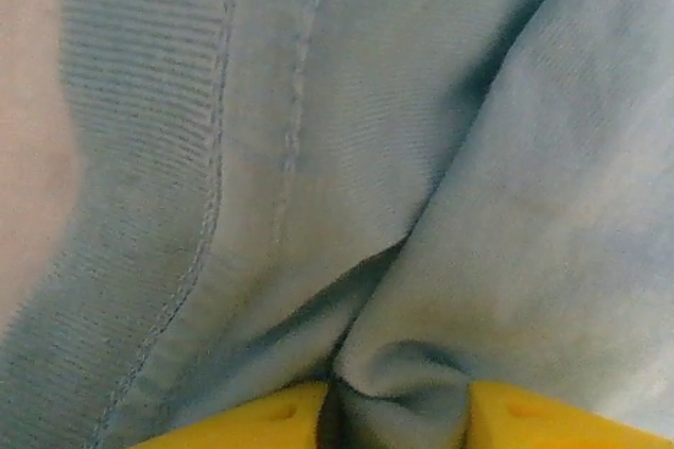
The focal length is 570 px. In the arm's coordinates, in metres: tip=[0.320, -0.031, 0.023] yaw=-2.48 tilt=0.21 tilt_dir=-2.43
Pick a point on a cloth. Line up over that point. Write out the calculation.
Cloth: at (414, 145)
Where the gripper would land: (401, 409)
Error right in the picture: about 0.002 m
Error up in the picture: about 0.047 m
Picture right, in the arm's axes = (cos(yaw), sin(yaw)) = (cos(-2.48), sin(-2.48)) = (-0.789, -0.614)
Picture up, in the arm's axes = (-sin(yaw), cos(yaw)) = (0.614, -0.789)
Move = error right * picture right + error up * picture up = 0.002 * (-0.789, -0.614) + 0.047 * (0.614, -0.789) = (0.027, -0.038) m
Target = tip + move = (0.320, -0.031) + (0.027, -0.038) = (0.347, -0.069) m
Distance to move = sqrt(0.027^2 + (-0.038)^2) = 0.047 m
Lined up before the move (within 0.02 m)? 0.047 >= 0.02, so no
